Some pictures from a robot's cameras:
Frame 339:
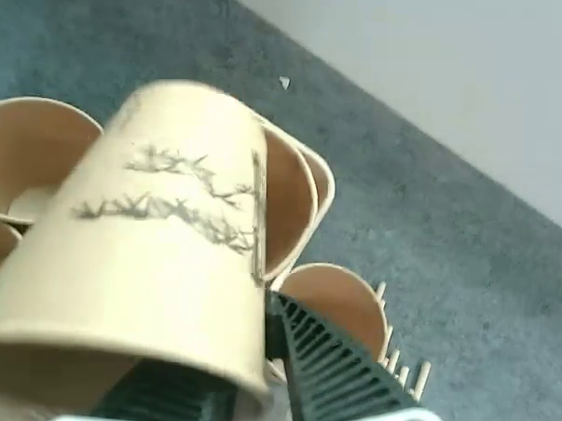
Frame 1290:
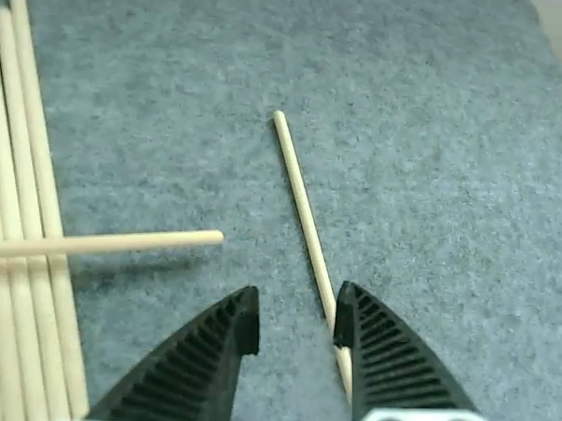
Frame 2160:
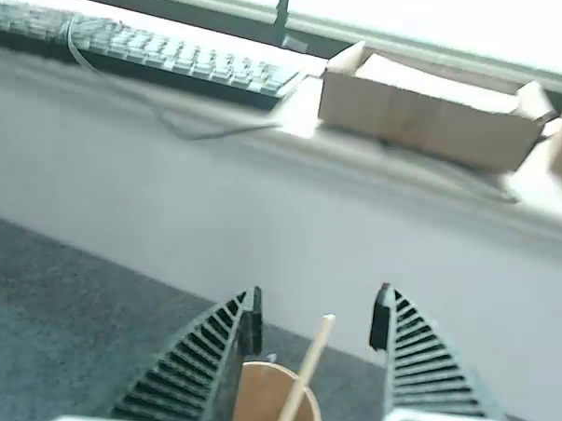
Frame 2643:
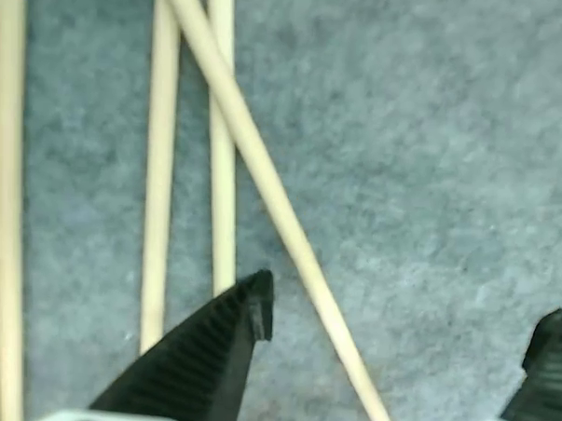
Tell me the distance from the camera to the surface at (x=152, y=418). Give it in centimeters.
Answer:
8 cm
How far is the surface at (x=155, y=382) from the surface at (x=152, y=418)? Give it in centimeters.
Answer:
1 cm
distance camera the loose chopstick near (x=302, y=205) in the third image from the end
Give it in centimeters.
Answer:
20 cm
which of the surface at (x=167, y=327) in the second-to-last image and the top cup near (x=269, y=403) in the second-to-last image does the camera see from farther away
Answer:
The surface at (x=167, y=327) in the second-to-last image
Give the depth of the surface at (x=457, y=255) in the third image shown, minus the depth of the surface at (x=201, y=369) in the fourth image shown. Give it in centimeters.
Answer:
32 cm
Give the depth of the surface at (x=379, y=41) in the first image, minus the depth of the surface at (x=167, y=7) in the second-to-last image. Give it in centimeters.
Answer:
-34 cm
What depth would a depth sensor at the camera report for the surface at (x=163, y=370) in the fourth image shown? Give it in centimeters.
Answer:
9 cm
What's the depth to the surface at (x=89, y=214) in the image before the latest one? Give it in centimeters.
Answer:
56 cm
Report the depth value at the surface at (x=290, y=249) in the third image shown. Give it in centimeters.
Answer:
48 cm
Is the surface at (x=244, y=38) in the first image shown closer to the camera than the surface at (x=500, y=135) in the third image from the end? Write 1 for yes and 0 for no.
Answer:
0
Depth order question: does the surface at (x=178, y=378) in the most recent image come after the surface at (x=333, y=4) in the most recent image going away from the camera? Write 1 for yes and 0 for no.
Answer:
0
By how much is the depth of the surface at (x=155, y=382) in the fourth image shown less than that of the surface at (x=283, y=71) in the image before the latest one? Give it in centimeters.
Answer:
39 cm
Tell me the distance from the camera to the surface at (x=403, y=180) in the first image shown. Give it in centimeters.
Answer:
39 cm
